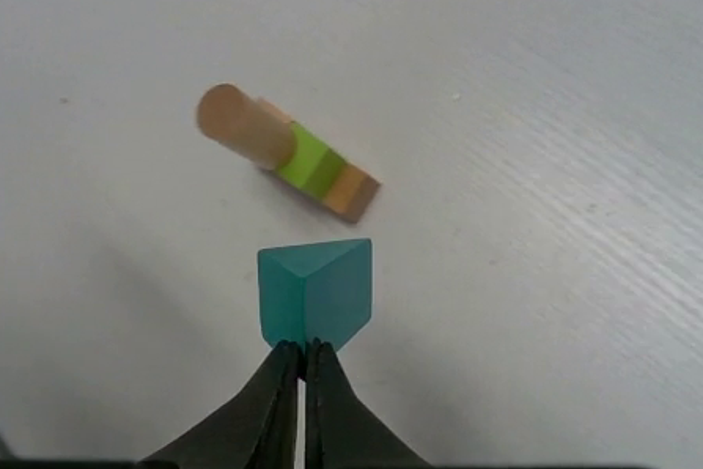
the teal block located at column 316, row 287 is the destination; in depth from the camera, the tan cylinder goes closer
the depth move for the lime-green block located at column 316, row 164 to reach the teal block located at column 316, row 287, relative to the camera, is closer
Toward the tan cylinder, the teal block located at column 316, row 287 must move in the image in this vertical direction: up.
